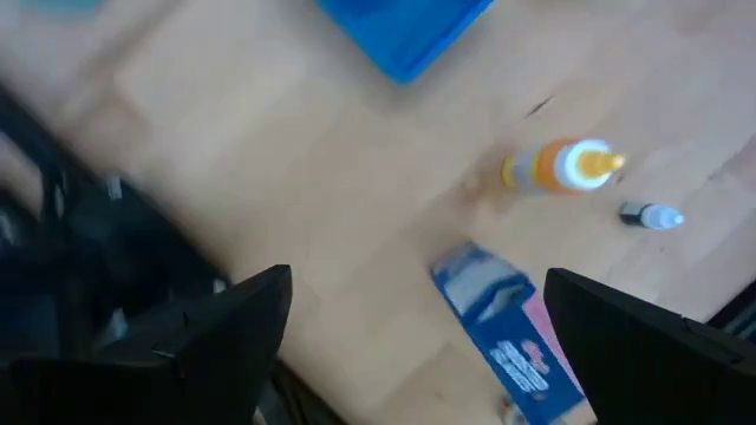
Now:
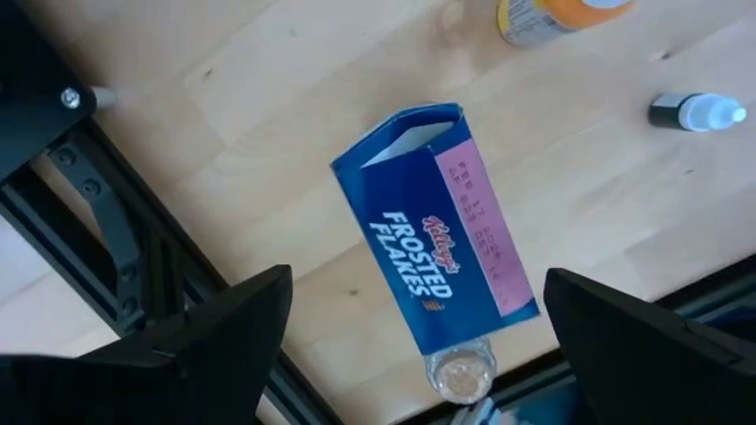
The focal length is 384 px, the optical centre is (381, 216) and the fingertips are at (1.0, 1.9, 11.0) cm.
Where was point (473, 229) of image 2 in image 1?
[551, 344]
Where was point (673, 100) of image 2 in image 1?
[635, 210]
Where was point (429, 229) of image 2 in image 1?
[526, 348]
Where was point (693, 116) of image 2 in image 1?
[651, 220]
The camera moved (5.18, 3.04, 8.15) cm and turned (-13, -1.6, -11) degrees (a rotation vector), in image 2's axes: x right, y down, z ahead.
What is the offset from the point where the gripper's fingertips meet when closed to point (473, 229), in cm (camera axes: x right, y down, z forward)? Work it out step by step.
Same point in image 1: (551, 344)
Lens distortion: small
With the camera's turn undone = (551, 344) rotated by (13, 1.6, 11) degrees = (536, 283)
Disparity in x = 536 - 473 = 63 px
Pixels from centre = 536 - 381 = 155 px
Depth = (focal length × move right - pixels from centre × move ahead) / disparity = (384 × 5.18 - 155 × 8.15) / 63 = (1989.12 - 1263.25) / 63 = 725.87 / 63 = 11.5 cm
Right of the camera = (x - centre x) × depth / focal length = (473 - 381) × 11.5 / 384 = 2.8 cm
Down from the camera = (y - centre y) × depth / focal length = (229 - 216) × 11.5 / 384 = 0.4 cm
Offset = (right, down, depth) - fingertips = (2.8, 0.4, 11.5) - (1.0, 1.9, 11.0) = (1.8, -1.5, 0.5) cm
Would closing now pinch that exact spot? maybe
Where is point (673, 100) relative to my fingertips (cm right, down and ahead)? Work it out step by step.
Same point in image 1: (635, 210)
Lens distortion: small
With the camera's turn undone = (635, 210) rotated by (13, 1.6, 11) degrees = (660, 173)
Disparity in y = 173 - 100 = 73 px
Pixels from centre = 173 - 216 = -43 px
Depth = (focal length × move down - pixels from centre × move ahead) / disparity = (384 × 3.04 - (-43) × 8.15) / 73 = (1167.36 - (-350.45)) / 73 = 1517.81 / 73 = 20.8 cm
Right of the camera ≈ 16.1 cm
Down from the camera ≈ -6.4 cm
Offset = (right, down, depth) - fingertips = (16.1, -6.4, 20.8) - (1.0, 1.9, 11.0) = (15.1, -8.3, 9.8) cm
Would closing now pinch that exact spot? no
